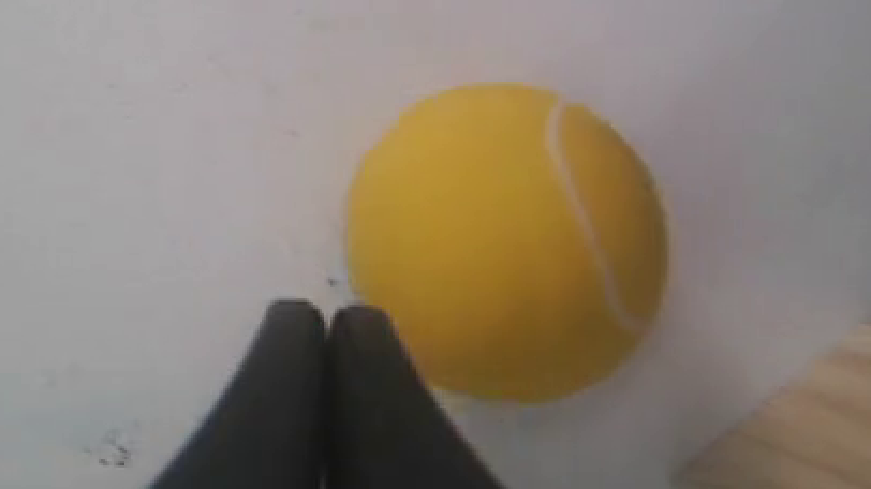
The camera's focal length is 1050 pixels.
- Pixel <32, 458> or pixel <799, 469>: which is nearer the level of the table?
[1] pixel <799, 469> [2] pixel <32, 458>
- [2]
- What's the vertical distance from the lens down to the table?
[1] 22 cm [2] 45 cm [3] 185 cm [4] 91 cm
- [1]
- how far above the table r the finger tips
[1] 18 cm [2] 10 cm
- [2]
